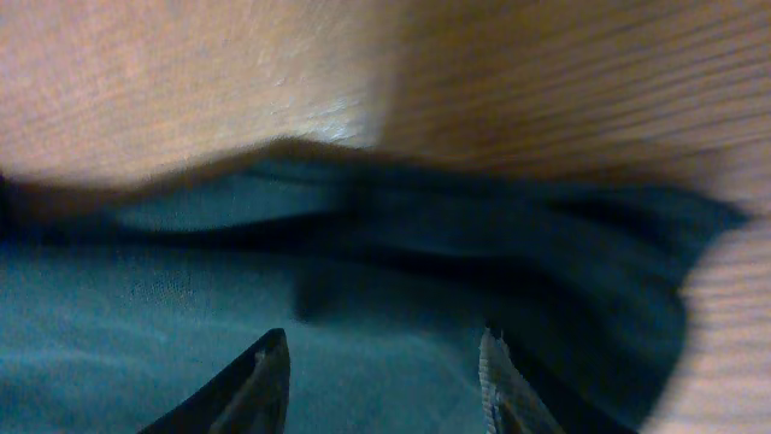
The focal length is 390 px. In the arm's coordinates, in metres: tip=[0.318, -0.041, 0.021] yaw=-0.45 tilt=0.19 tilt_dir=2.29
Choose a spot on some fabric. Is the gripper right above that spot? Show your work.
Fabric: pixel (368, 257)
Spot straight below the gripper: (399, 291)
Error right in the picture: about -0.011 m
Error up in the picture: about 0.009 m
Picture right, in the arm's axes = (cos(yaw), sin(yaw)) = (cos(-0.45), sin(-0.45)) = (0.900, -0.435)
Picture up, in the arm's axes = (-sin(yaw), cos(yaw)) = (0.435, 0.900)
Move = error right * picture right + error up * picture up = -0.011 * (0.900, -0.435) + 0.009 * (0.435, 0.900) = (-0.006, 0.013) m
New position = tip + move = (0.318, -0.041) + (-0.006, 0.013) = (0.312, -0.028) m
Length of the move = sqrt((-0.006)^2 + 0.013^2) = 0.014 m
Lined up (within 0.02 m)? 0.014 < 0.02, so yes
